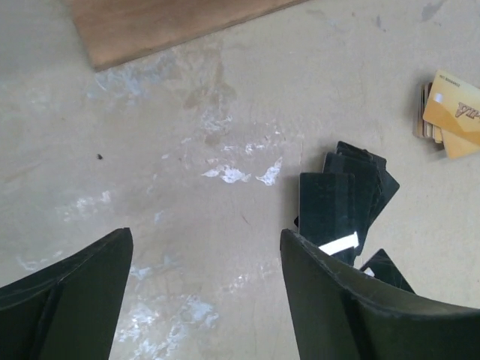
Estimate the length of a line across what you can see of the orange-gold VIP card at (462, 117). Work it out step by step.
Physical size ≈ 5.5 cm
Edge pixels: (455, 135), (475, 86)
Size in pixels = sqrt((475 - 455)^2 + (135 - 86)^2) = 53 px
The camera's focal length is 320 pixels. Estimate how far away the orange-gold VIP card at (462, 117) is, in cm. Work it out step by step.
Distance from the camera = focal length * physical size / size in pixels = 320 * 5.5 / 53 = 33.2 cm
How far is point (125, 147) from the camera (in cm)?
27.0
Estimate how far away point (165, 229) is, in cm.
27.7
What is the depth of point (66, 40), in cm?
26.1
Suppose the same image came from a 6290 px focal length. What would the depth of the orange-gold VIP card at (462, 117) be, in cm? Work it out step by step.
Distance from the camera = focal length * physical size / size in pixels = 6290 * 5.5 / 53 = 652.7 cm
